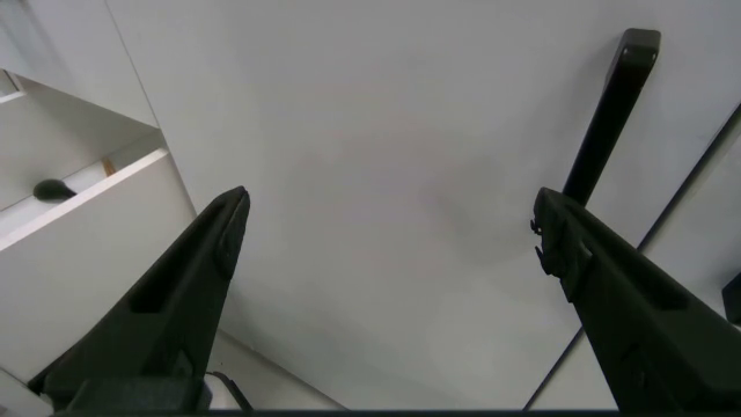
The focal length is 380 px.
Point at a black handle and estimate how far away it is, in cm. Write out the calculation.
Location: (613, 116)
Opposite edges: (597, 109), (627, 120)
Apparent span = √((627 - 597)² + (120 - 109)²) = 32 px
Real span ≈ 1.2 cm
Distance from the camera = focal length × real span / apparent span = 380 × 1.2 / 32 = 14.2 cm
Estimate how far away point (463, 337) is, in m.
0.298
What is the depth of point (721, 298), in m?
0.182
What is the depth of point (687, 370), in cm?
6.2
